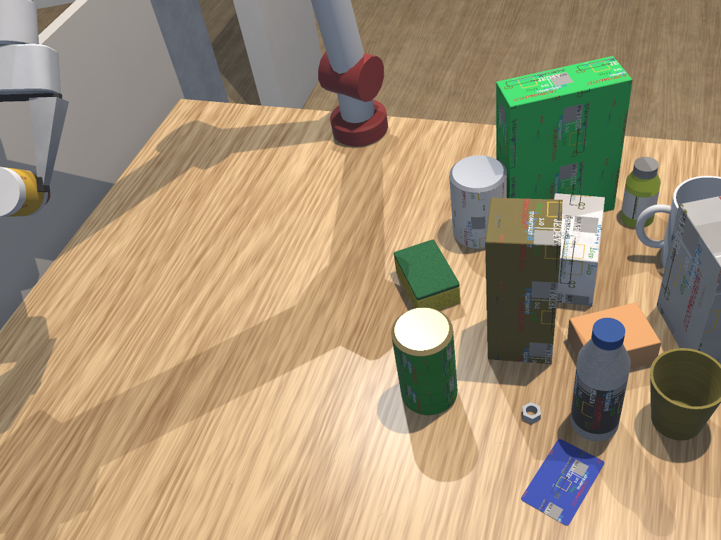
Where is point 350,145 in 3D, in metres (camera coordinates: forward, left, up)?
(1.251, 0.015, 0.201)

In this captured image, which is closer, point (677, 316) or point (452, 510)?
point (452, 510)

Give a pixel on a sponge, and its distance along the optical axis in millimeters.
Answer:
(427, 276), 984 millimeters

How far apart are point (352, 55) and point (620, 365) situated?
627 mm

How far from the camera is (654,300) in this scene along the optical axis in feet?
3.148

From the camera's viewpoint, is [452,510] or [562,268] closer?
[452,510]

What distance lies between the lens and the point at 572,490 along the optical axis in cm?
80.4

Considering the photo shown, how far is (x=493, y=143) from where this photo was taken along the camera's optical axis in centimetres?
121.0

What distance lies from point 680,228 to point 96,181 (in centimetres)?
86.3

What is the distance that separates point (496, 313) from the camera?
0.865m

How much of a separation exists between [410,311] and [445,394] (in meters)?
0.105

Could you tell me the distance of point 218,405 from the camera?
939 millimetres

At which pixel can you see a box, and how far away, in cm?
(564, 130), 95.9 cm

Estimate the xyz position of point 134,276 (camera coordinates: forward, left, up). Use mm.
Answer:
(1112, 325, -10)

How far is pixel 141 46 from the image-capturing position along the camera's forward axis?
50.62 inches

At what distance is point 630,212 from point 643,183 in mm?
52

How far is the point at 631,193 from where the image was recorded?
3.321 feet

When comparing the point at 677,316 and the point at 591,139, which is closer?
the point at 677,316

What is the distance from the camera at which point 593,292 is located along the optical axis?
0.947m
